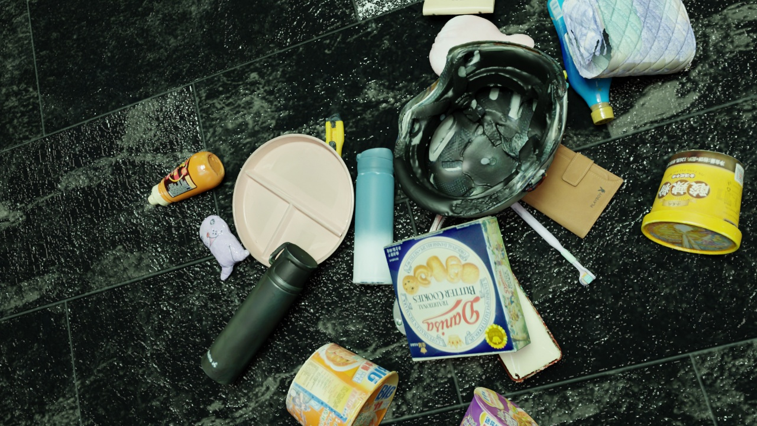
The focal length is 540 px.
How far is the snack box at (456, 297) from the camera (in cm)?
77.7
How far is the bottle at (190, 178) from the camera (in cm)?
96.3
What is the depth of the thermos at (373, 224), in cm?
87.1
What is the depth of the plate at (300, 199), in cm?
90.8
